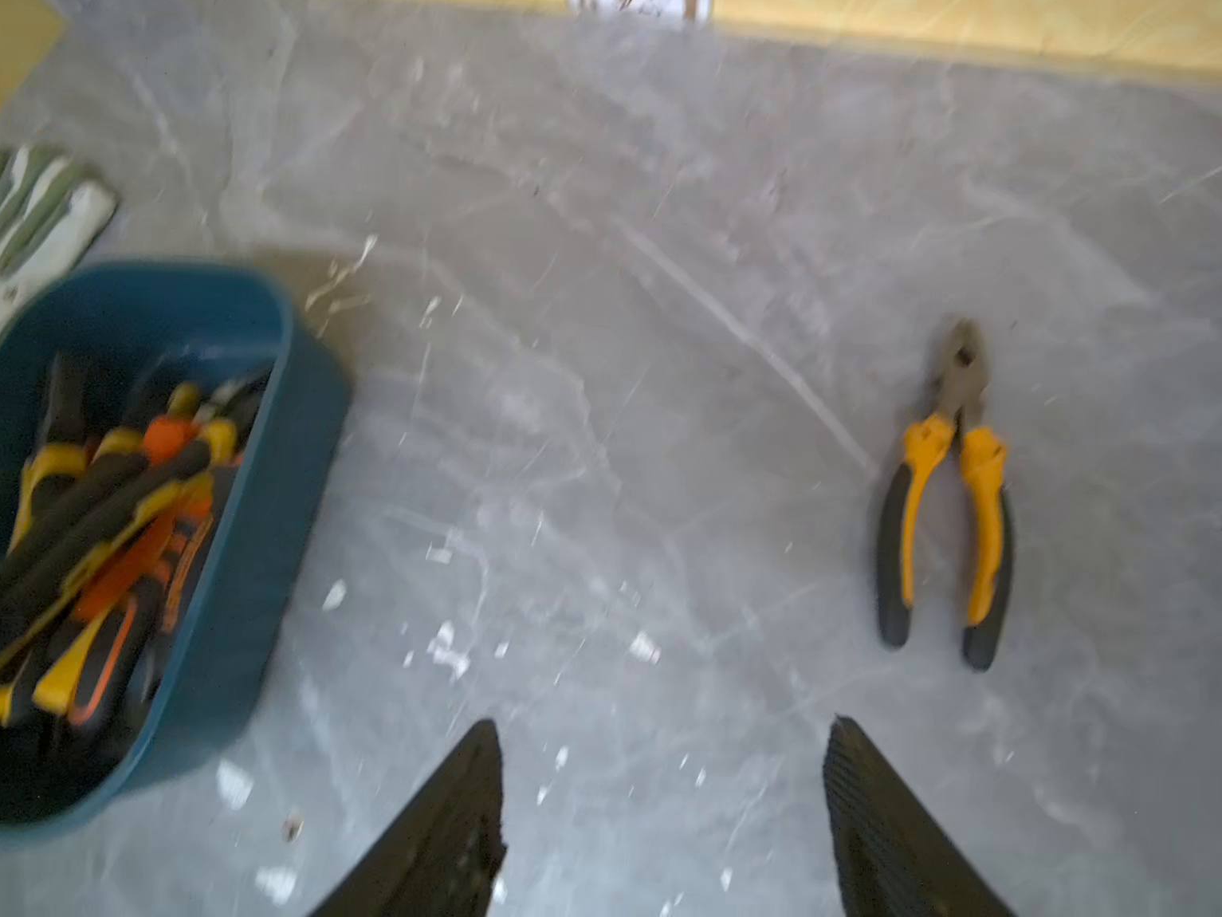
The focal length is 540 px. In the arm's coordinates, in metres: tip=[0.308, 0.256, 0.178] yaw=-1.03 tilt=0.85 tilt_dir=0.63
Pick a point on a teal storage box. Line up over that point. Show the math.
Teal storage box: at (160, 320)
Going straight down, the gripper lands at: (690, 701)
Error right in the image ≈ -0.303 m
Error up in the image ≈ 0.184 m
Image right, in the arm's axes = (cos(yaw), sin(yaw)) = (cos(-1.03), sin(-1.03)) = (0.515, -0.857)
Image up, in the arm's axes = (-sin(yaw), cos(yaw)) = (0.857, 0.515)
Move = error right × image right + error up × image up = -0.303 × (0.515, -0.857) + 0.184 × (0.857, 0.515) = (0.002, 0.354) m
Goal = tip + move = (0.308, 0.256) + (0.002, 0.354) = (0.310, 0.610) m
Distance to move = √(0.002² + 0.354²) = 0.354 m
Lined up to begin with (within 0.02 m)? 0.354 ≥ 0.02, so no
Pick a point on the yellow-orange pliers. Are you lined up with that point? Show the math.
Yellow-orange pliers: at (963, 373)
Going straight down, the gripper lands at: (690, 701)
Error right in the image ≈ 0.145 m
Error up in the image ≈ 0.150 m
Image right, in the arm's axes = (cos(yaw), sin(yaw)) = (cos(-1.03), sin(-1.03)) = (0.515, -0.857)
Image up, in the arm's axes = (-sin(yaw), cos(yaw)) = (0.857, 0.515)
Move = error right × image right + error up × image up = 0.145 × (0.515, -0.857) + 0.150 × (0.857, 0.515) = (0.203, -0.047) m
Goal = tip + move = (0.308, 0.256) + (0.203, -0.047) = (0.511, 0.209) m
Distance to move = √(0.203² + (-0.047)²) = 0.208 m
Lined up (within 0.02 m)? 0.208 ≥ 0.02, so no
